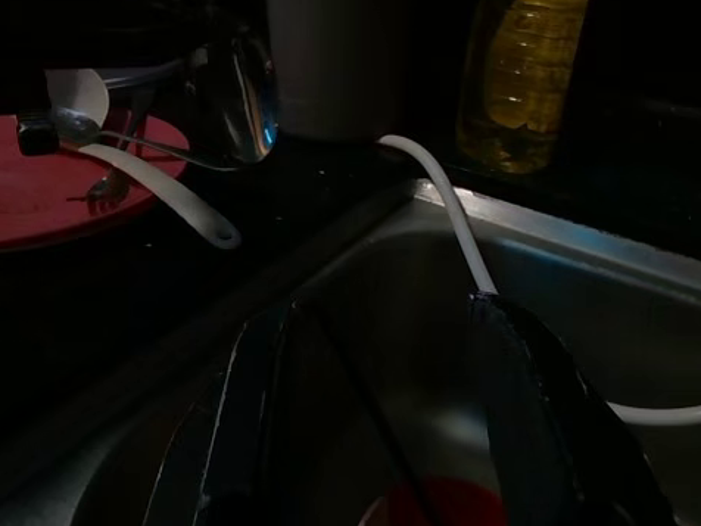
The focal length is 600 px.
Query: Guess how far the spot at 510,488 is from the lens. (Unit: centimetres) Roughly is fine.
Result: around 9 centimetres
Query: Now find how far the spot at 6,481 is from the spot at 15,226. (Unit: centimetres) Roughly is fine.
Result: around 16 centimetres
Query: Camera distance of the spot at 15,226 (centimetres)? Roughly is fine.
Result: around 34 centimetres
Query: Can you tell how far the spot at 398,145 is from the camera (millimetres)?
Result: around 471 millimetres
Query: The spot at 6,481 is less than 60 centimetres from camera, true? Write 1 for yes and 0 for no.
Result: 1
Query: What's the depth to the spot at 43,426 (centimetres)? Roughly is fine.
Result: around 25 centimetres
